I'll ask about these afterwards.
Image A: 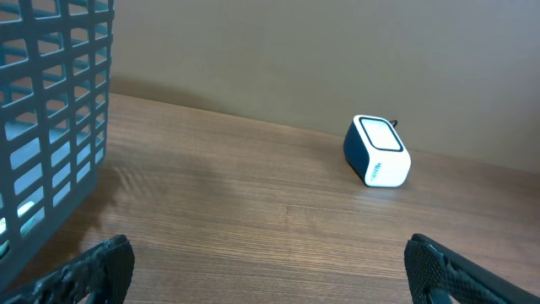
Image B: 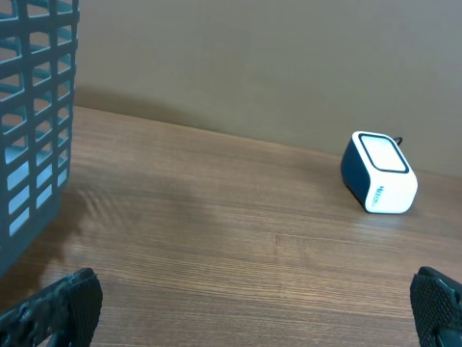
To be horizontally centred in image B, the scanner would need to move left.
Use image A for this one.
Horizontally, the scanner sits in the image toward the right.
